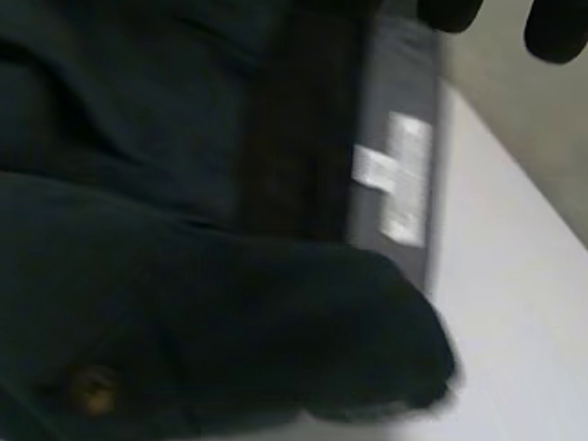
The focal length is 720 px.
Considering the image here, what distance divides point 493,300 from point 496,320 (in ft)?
0.066

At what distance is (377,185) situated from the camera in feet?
1.147

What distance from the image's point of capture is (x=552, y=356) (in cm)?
48.6

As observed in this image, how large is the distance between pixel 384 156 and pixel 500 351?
16.7cm

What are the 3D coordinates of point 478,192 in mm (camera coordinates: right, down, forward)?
(154, -24, 607)

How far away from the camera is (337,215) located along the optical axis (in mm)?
335

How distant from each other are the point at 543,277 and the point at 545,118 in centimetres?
20.2

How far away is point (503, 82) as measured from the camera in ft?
2.387

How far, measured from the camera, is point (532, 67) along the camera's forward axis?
0.707 metres

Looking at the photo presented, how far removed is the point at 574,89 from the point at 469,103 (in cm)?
10.8

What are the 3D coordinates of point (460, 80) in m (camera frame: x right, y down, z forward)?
(0.174, -0.148, 0.760)

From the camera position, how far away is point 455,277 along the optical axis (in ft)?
1.606

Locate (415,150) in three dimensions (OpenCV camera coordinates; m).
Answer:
(0.062, -0.036, 0.370)

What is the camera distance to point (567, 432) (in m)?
0.431

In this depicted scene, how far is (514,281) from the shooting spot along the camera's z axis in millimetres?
533

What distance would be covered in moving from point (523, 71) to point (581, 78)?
57 mm

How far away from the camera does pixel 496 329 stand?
46.7cm
